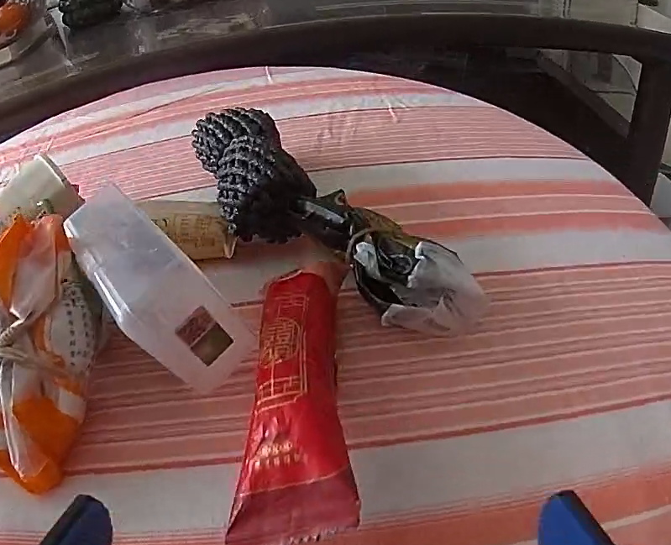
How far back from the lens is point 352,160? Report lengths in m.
Roughly 0.330m.

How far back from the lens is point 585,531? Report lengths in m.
Roughly 0.085m.

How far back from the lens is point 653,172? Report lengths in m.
Roughly 0.686m.

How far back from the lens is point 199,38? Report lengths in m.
Roughly 0.499m.

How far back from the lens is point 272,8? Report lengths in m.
Roughly 0.568m.

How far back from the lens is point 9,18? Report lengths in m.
Roughly 0.600m.

